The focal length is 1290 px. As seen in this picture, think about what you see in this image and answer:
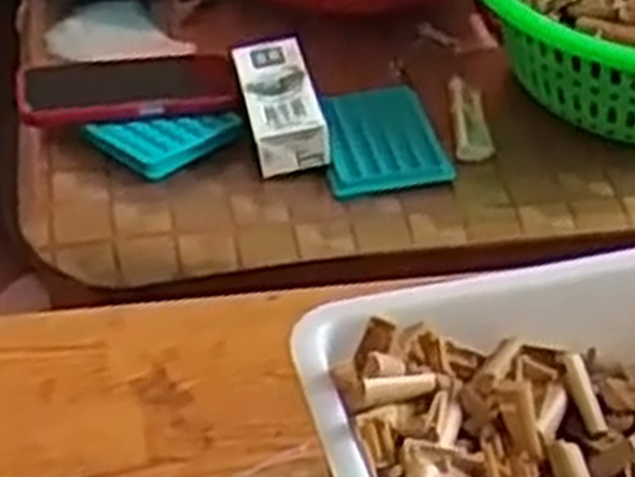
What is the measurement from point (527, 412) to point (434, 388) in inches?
1.93

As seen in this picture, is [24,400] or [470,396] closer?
[470,396]

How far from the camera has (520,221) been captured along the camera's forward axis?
3.126 ft

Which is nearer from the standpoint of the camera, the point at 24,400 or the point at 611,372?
the point at 611,372

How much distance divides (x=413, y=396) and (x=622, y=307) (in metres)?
0.166

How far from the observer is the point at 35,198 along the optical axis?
0.977m

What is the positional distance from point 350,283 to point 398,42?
0.309 metres

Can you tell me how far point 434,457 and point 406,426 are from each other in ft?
0.065

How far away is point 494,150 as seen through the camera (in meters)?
1.019

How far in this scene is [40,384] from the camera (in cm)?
78.5

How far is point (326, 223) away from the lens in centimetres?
95.1

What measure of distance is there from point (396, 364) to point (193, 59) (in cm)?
57.1

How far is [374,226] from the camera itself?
947 mm

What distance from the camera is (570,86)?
98.5 cm

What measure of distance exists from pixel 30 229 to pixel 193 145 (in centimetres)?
13.7

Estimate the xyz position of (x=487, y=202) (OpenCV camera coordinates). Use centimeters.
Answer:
(12.9, -2.8, 97.0)

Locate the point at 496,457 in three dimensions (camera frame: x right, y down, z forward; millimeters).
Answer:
(89, 110, 636)

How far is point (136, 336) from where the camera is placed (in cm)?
81.7

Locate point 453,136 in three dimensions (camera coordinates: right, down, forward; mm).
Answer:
(108, -81, 1025)

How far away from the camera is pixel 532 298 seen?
745mm
